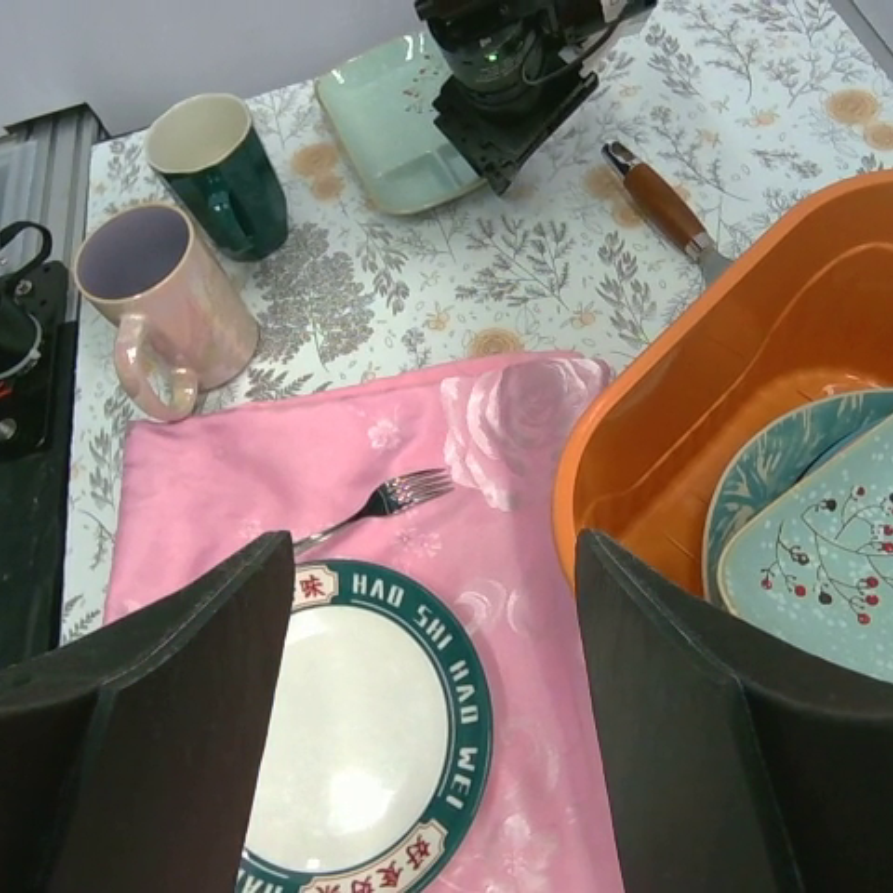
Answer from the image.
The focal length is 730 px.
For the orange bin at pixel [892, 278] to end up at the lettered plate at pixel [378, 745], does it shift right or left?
left

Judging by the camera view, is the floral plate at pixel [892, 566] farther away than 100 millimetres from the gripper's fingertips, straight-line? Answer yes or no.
yes

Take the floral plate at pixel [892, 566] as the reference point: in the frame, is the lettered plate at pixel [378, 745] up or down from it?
down

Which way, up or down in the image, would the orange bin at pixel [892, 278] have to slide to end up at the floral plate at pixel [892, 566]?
down

